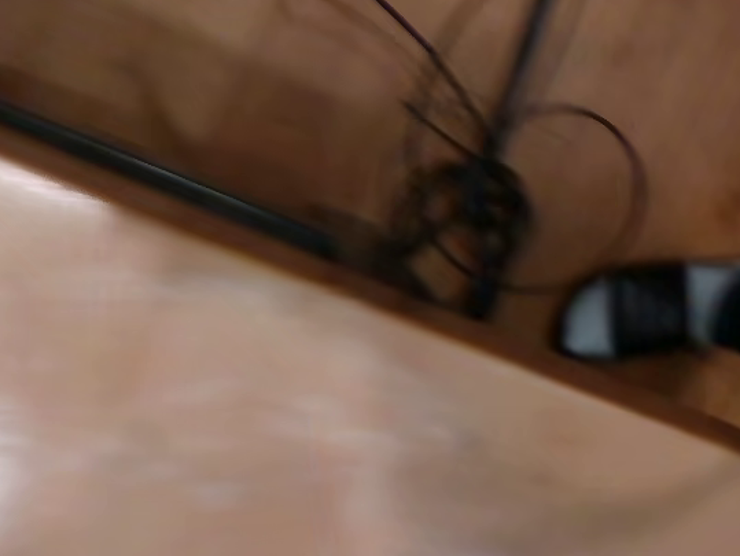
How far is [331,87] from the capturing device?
1.665 ft

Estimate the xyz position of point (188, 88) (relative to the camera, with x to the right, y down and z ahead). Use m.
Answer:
(-0.106, -0.111, 0.497)

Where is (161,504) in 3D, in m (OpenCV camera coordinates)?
(-0.065, 0.071, 0.267)

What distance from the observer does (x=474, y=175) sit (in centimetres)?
53.1

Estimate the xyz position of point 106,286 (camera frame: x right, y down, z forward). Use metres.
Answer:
(-0.078, 0.002, 0.251)

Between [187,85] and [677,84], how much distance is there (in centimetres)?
31.2

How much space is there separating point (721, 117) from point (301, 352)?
0.406 m

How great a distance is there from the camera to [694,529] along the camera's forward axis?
11.64 inches

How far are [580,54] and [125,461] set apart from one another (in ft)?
1.292

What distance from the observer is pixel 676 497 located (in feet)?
0.958

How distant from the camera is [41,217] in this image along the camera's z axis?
24.5 cm

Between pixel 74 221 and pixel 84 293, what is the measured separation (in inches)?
0.83

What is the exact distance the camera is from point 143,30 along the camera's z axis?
49.0 cm

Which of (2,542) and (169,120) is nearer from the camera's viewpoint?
(2,542)

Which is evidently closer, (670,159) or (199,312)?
(199,312)

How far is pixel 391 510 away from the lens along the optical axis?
27.8cm

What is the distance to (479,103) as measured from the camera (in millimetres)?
525

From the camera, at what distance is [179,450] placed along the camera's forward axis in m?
0.264

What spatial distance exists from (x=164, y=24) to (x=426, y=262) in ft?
0.699

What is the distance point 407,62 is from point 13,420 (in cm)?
33.7

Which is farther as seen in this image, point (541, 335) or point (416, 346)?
point (541, 335)
